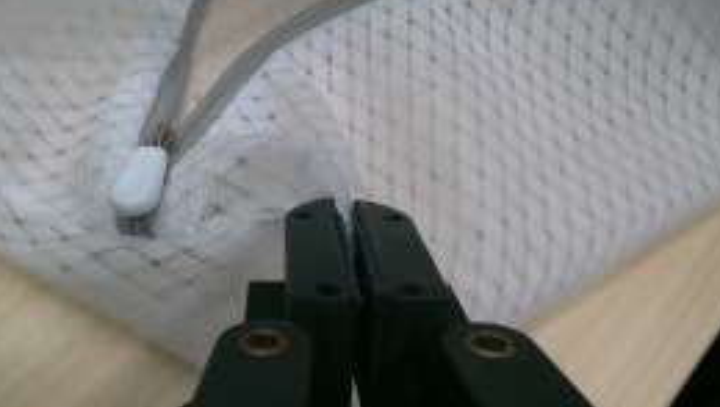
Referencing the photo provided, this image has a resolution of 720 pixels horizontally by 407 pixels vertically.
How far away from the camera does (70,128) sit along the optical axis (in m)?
0.135

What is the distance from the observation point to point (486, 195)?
0.149 meters

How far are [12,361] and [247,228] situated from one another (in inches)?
2.40

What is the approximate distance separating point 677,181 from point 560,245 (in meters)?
0.046

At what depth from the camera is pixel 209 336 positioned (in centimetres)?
11.6

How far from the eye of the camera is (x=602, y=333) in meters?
0.150

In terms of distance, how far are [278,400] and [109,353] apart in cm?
8.2

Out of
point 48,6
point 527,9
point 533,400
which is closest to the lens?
point 533,400

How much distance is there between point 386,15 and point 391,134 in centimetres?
3.5

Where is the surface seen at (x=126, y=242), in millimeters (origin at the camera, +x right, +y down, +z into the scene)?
(-47, 8, 115)

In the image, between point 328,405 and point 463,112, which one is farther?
point 463,112

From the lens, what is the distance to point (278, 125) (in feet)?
0.480

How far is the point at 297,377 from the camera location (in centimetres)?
6.6

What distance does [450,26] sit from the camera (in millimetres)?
170

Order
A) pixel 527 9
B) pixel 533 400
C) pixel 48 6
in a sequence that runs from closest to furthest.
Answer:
pixel 533 400
pixel 48 6
pixel 527 9

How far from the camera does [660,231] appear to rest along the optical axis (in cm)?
16.4

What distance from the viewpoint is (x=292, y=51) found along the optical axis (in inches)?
6.23

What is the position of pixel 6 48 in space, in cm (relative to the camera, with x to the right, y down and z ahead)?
(-8.4, -3.7, 13.9)

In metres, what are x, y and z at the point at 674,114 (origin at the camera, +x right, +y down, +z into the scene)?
(0.086, -0.024, 0.176)

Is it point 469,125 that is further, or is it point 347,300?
point 469,125

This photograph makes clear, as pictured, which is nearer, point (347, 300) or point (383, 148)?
point (347, 300)

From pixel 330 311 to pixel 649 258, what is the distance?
0.114m

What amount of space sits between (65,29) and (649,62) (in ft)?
0.517
